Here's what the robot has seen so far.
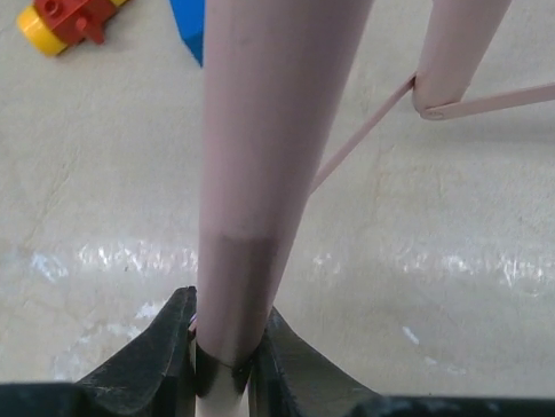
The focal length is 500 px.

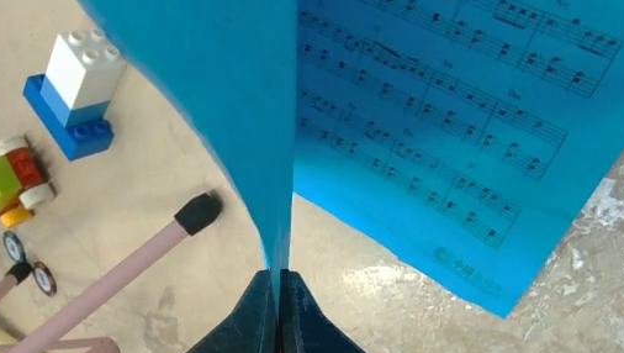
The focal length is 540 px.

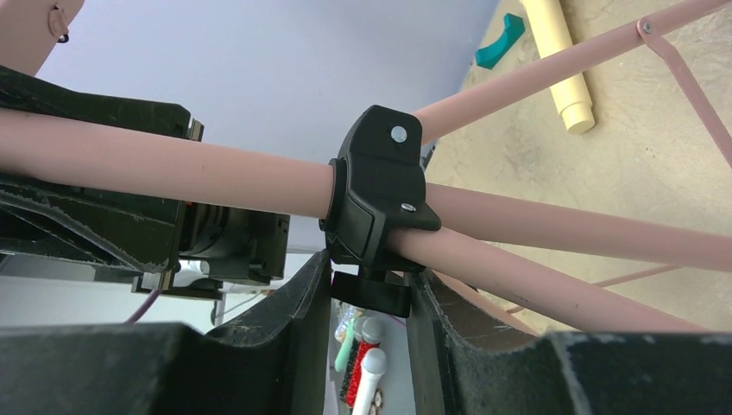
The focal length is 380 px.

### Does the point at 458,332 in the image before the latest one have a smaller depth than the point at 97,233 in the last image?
No

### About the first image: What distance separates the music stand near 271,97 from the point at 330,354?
About 19.9 cm

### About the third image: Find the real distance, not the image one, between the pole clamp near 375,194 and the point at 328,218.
About 1.9 cm

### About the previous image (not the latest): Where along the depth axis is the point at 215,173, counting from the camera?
About 33.5 cm

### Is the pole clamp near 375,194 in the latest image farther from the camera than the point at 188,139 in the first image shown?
No

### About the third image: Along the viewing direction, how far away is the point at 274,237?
About 31.3 cm

